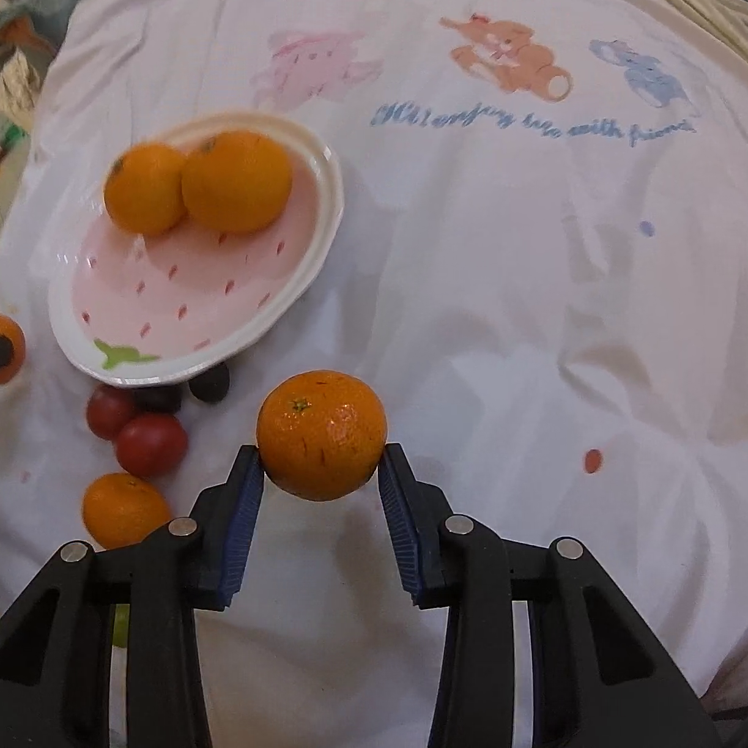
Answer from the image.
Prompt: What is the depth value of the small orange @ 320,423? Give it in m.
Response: The camera is 0.107 metres from the small orange @ 320,423.

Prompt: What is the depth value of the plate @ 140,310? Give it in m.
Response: The camera is 0.212 metres from the plate @ 140,310.

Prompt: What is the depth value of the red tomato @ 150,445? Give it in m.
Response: The camera is 0.165 metres from the red tomato @ 150,445.

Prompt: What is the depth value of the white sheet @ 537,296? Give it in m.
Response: The camera is 0.160 metres from the white sheet @ 537,296.

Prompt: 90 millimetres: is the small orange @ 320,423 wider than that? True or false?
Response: false

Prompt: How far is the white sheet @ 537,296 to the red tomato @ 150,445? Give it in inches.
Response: The distance is about 7.9 inches.

